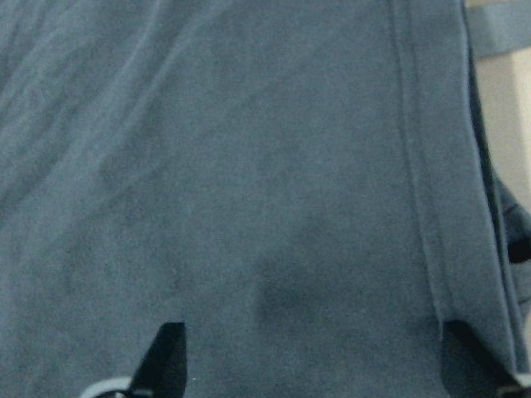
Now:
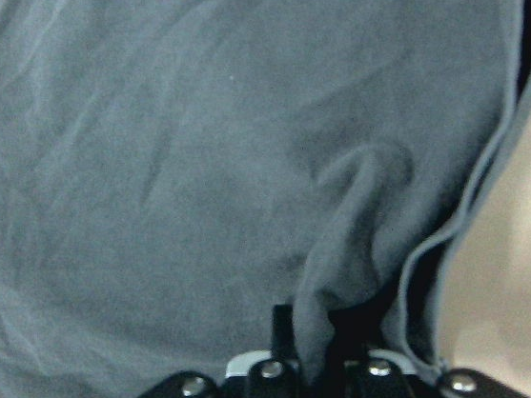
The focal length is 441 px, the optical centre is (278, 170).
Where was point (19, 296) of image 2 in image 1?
out of view
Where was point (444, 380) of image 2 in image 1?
on the gripper
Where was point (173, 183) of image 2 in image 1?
out of view
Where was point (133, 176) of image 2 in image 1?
out of view
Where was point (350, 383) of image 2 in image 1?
on the gripper
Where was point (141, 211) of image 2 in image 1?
out of view
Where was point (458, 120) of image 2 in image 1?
out of view
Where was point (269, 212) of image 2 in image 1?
out of view
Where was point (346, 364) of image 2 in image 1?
on the gripper
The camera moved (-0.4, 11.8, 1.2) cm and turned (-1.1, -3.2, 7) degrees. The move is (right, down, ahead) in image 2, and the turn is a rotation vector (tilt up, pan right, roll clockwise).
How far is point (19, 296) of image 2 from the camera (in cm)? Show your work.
Same point in image 1: out of view, so can't triangulate
Depth by eye: about 22.6 cm
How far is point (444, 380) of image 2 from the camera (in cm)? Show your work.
Same point in image 1: it moves with the camera, so can't triangulate
Depth by eye: about 10.0 cm
